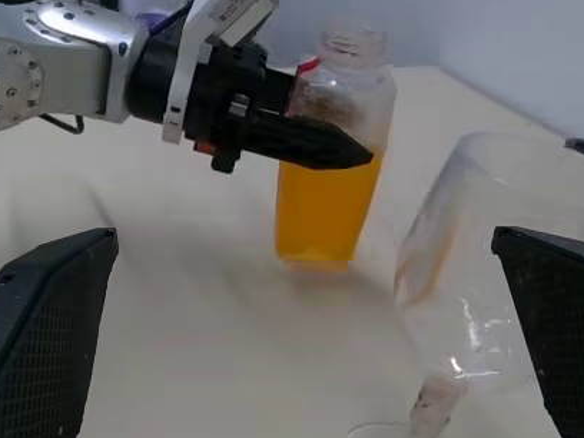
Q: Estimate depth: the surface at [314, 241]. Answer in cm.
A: I'd estimate 38.5 cm.
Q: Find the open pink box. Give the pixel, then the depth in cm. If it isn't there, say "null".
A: null
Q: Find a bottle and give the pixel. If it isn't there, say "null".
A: [324, 215]
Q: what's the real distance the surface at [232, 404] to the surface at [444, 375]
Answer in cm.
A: I'd say 12.1 cm.
